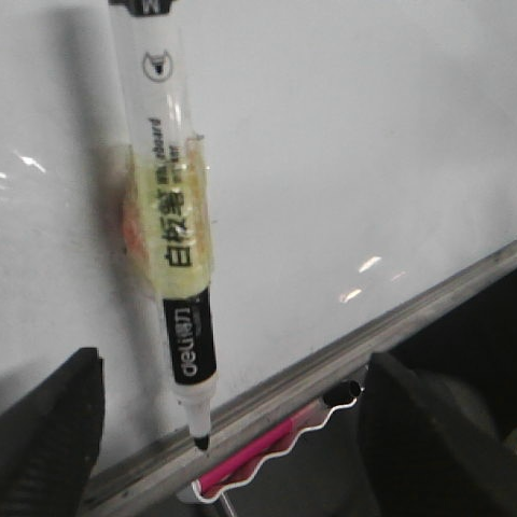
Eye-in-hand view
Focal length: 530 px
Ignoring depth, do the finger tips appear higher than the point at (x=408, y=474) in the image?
Yes.
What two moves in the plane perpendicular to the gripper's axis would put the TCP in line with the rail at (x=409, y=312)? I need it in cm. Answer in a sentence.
The gripper should go 9.3 cm to the right and 6.4 cm down.
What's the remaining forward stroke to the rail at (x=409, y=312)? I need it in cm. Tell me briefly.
15.1 cm more.
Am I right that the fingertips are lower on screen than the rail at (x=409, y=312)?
Yes.
